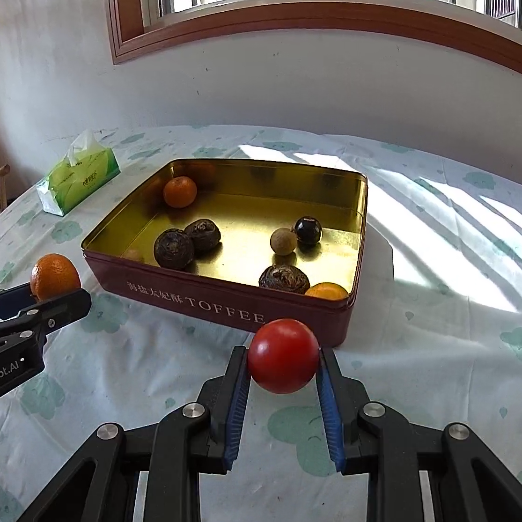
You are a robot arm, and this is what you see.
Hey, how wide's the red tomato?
1.1 inches
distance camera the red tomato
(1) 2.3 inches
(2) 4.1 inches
2
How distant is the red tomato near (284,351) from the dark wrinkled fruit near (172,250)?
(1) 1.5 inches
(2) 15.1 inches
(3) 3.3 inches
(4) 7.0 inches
4
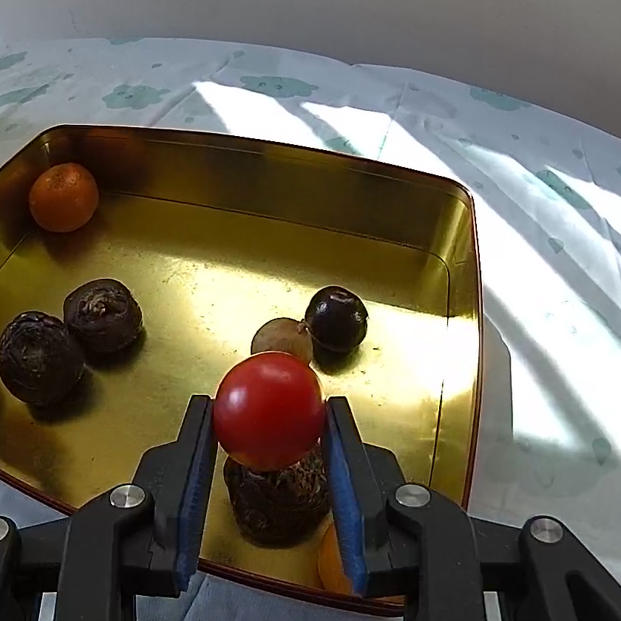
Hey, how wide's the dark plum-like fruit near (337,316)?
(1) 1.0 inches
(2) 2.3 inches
1
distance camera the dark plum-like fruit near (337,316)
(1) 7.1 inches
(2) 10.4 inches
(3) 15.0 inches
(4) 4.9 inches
1
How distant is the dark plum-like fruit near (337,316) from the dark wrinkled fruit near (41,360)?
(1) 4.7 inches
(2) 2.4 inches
1
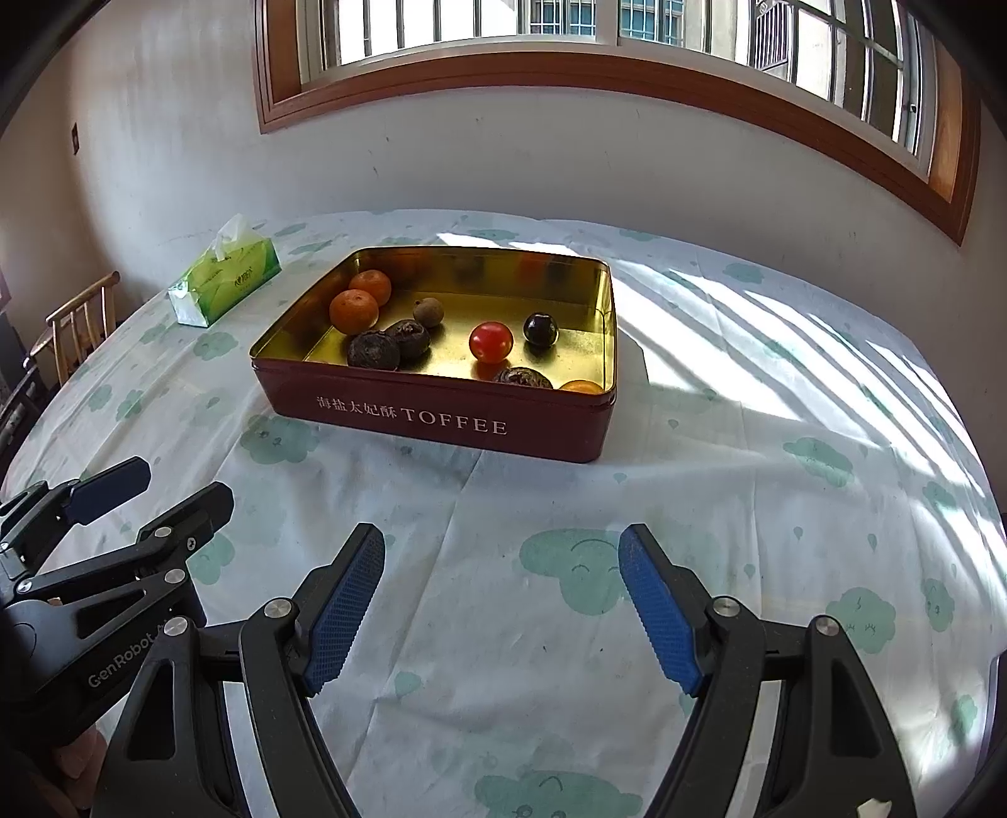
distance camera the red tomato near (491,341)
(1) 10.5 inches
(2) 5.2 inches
1
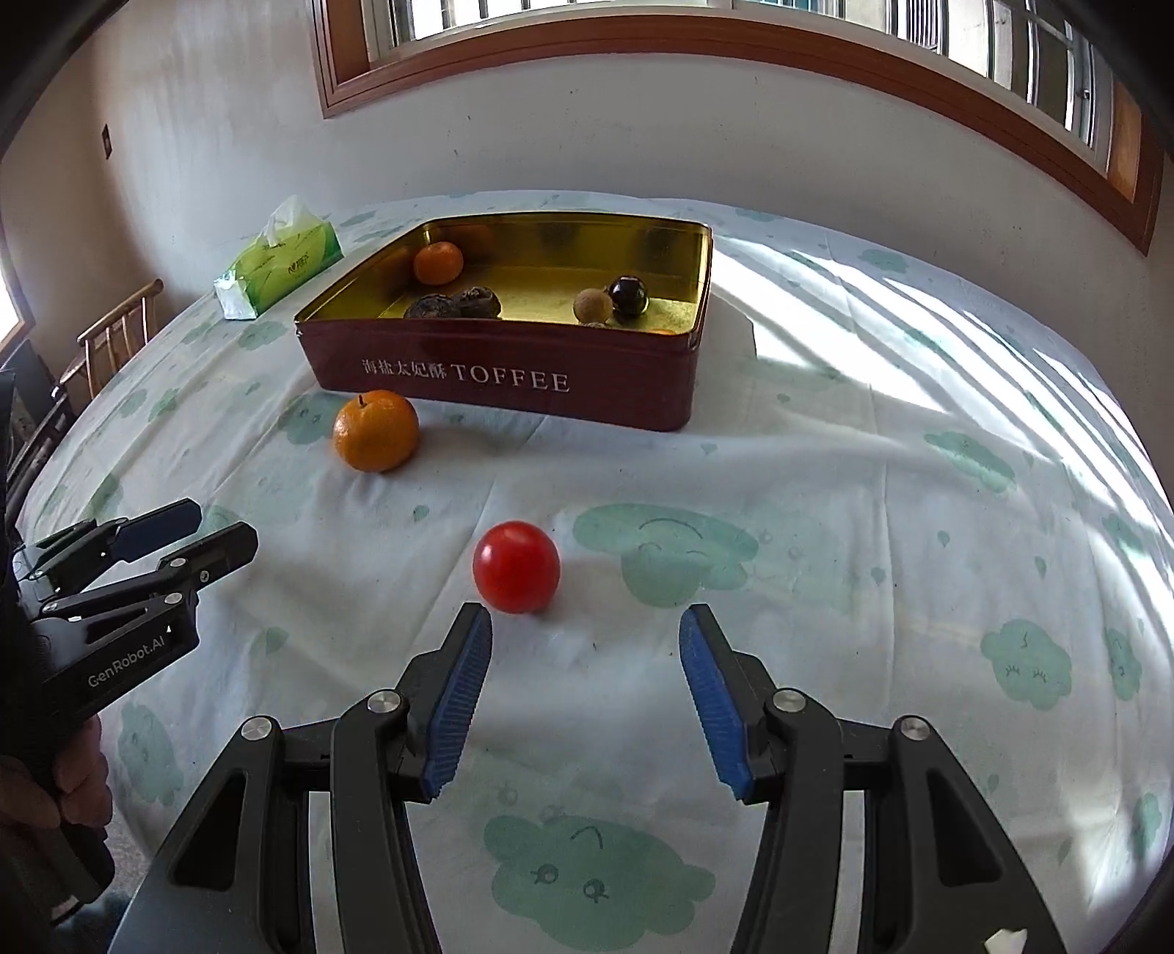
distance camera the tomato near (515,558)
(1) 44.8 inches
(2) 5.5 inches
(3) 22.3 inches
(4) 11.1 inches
2
